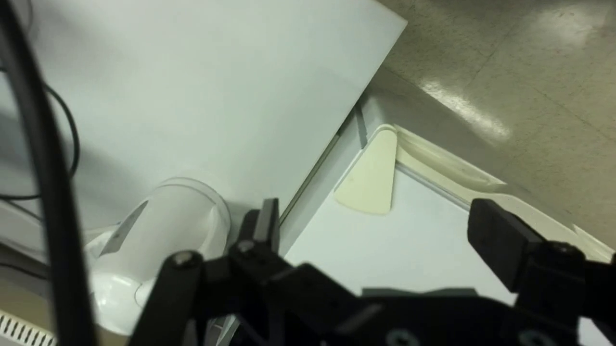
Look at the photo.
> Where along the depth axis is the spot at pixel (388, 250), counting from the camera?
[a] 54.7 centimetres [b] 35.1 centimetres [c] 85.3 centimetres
[a] 54.7 centimetres
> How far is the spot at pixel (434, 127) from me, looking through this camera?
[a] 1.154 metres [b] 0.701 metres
[b] 0.701 metres
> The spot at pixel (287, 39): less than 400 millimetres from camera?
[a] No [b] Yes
[a] No
